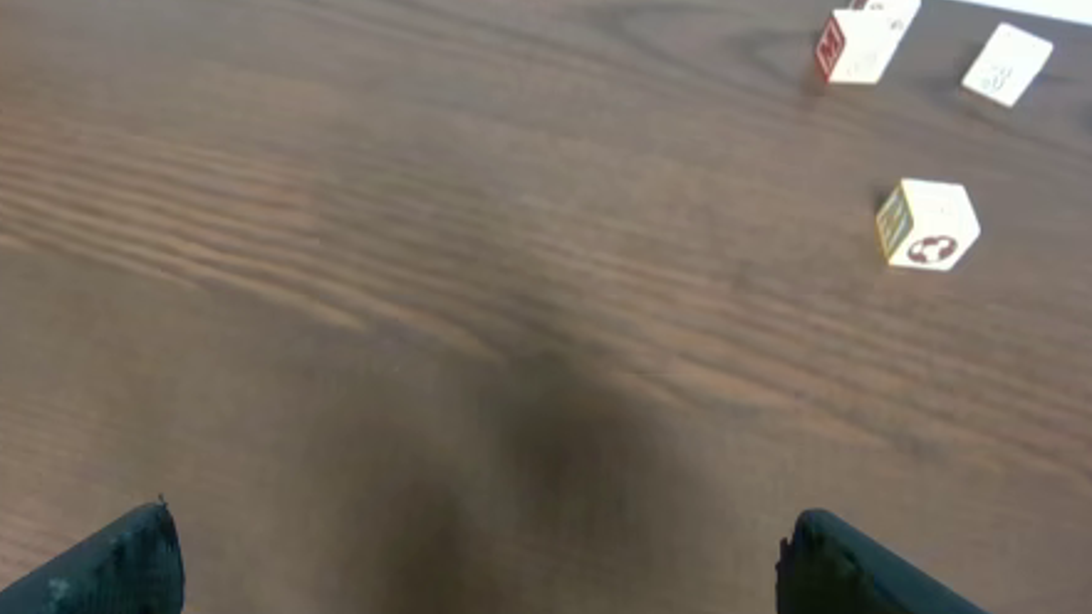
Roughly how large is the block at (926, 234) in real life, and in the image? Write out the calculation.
Real size ≈ 4.2 cm
Edge pixels: (923, 269), (933, 181)
Apparent size = sqrt((933 - 923)^2 + (269 - 181)^2) = 89 px
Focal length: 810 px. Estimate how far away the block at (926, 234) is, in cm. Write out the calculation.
Distance = focal length * real size / apparent size = 810 * 4.2 / 89 = 38.2 cm
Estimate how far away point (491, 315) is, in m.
0.355
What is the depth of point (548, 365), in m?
0.342
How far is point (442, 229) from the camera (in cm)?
38.3
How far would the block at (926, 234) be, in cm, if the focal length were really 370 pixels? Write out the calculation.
Distance = focal length * real size / apparent size = 370 * 4.2 / 89 = 17.5 cm
